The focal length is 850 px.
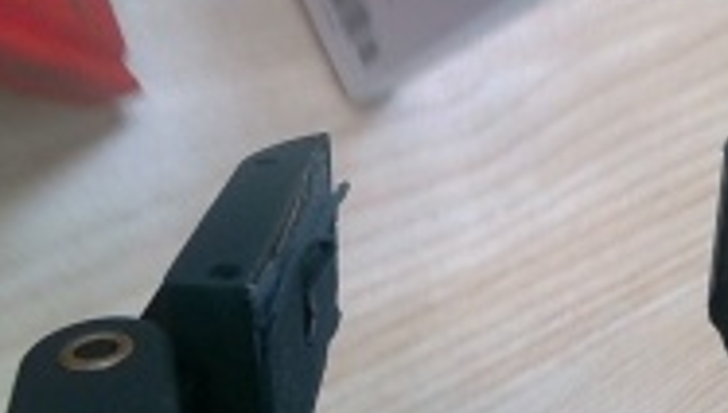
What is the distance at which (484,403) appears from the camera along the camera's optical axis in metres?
0.217

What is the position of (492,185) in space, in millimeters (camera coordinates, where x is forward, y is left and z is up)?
(229, -35, 6)

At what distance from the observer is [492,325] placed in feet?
0.727

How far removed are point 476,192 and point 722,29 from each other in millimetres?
113

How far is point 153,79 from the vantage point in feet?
0.657

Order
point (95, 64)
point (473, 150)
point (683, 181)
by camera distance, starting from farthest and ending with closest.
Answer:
point (683, 181), point (473, 150), point (95, 64)

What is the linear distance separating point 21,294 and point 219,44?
72mm

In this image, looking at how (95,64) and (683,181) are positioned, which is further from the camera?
(683,181)

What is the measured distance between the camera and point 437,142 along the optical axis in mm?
225

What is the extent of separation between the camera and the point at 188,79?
203 millimetres

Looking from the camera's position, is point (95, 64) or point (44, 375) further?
point (95, 64)

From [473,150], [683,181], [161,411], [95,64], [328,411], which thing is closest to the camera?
[161,411]

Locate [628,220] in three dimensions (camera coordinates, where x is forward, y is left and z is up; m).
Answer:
(0.244, -0.078, -0.004)

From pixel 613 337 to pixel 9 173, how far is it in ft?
0.524

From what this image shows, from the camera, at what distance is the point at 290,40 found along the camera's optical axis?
0.214 metres

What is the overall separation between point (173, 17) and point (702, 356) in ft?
0.579

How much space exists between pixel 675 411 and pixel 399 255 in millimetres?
97

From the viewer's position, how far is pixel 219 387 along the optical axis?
0.075 metres

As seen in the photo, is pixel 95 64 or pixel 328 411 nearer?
pixel 95 64

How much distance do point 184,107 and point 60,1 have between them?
0.045m

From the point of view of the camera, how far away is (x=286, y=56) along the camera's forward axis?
0.698 feet

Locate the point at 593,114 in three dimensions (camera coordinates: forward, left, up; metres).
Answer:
(0.245, -0.068, 0.027)

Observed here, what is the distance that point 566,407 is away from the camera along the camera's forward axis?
22.6 centimetres
